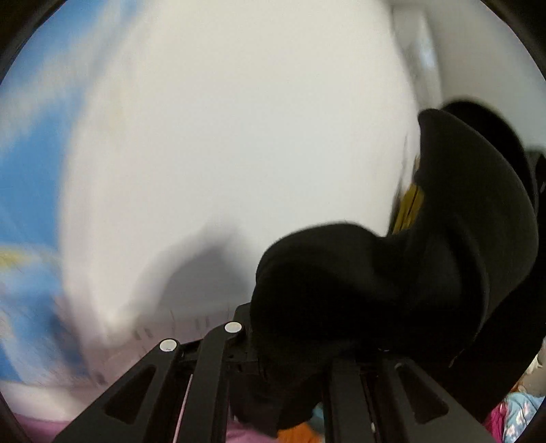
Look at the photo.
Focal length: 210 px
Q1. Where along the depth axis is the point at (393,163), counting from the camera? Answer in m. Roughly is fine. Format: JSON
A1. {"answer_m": 0.62}

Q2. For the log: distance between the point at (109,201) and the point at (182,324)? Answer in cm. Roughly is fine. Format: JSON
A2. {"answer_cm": 19}

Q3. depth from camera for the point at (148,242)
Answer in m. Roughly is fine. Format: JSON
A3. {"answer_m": 0.20}

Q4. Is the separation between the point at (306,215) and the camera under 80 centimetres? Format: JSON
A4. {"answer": true}

